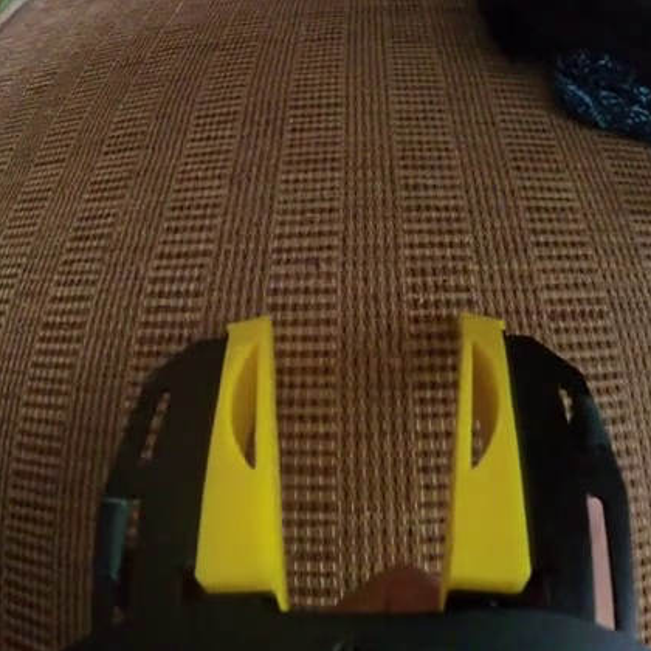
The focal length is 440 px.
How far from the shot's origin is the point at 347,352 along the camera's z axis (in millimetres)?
225

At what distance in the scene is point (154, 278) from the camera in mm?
257

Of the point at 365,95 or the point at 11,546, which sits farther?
the point at 365,95

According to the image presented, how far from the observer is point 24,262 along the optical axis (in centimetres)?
27.5

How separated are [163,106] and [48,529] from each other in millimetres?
313

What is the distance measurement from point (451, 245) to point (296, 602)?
0.667 feet

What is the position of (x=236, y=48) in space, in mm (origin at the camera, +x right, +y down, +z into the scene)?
(-86, -248, 352)

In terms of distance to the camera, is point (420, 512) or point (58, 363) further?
point (58, 363)

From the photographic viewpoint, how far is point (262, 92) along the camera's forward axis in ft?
1.05

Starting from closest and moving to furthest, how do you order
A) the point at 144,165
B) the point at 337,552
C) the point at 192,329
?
the point at 337,552, the point at 192,329, the point at 144,165

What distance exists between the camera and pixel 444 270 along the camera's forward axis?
0.782 ft

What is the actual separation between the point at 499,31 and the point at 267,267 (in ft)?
0.90

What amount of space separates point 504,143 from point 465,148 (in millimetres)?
29

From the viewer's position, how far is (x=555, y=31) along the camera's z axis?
0.845 ft

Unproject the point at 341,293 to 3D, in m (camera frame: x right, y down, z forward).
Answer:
(0.009, -0.017, 0.239)

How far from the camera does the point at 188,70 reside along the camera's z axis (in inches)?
13.61

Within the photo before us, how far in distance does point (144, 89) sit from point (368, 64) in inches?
7.67

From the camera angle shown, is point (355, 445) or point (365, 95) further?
point (365, 95)

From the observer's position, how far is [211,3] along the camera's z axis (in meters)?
0.40

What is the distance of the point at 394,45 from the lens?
1.090 feet

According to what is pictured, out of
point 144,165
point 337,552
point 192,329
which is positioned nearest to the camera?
point 337,552

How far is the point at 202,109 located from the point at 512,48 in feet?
0.84

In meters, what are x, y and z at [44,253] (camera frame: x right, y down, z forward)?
(-0.199, -0.049, 0.277)
